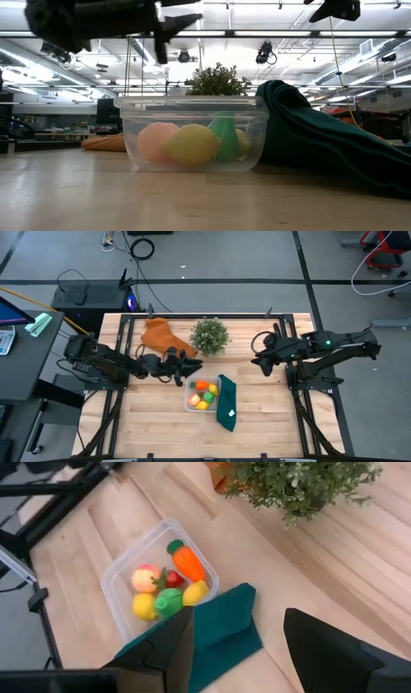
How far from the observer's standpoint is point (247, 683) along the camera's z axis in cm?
35.3

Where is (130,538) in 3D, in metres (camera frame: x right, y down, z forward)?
(-0.159, -0.084, 0.544)

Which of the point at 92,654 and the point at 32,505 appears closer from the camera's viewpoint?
the point at 92,654

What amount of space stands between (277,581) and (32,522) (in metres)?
0.662

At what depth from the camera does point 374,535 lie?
347 millimetres

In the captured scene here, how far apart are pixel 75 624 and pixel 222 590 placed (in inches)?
12.47

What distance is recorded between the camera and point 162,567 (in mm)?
473

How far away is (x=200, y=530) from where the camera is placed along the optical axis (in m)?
0.475

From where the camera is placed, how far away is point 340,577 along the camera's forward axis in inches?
13.72

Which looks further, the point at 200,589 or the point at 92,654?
the point at 92,654

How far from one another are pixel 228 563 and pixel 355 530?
0.195 meters

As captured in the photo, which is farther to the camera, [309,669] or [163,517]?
[163,517]

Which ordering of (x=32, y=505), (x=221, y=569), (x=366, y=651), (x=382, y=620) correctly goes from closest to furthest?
(x=366, y=651)
(x=382, y=620)
(x=221, y=569)
(x=32, y=505)

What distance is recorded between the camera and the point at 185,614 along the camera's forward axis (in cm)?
9.7

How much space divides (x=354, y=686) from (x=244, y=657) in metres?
0.308

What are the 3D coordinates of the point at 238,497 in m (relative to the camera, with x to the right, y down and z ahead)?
(0.059, -0.146, 0.465)

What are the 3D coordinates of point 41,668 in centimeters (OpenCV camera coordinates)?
(-32.6, 18.0, 51.6)

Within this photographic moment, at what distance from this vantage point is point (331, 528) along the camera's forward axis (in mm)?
375

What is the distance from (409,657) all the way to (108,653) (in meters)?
0.448

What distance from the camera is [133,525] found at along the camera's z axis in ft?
1.811

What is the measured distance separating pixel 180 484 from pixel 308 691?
0.516 m

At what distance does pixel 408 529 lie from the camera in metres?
0.332

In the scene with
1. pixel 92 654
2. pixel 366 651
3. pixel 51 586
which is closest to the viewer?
pixel 366 651
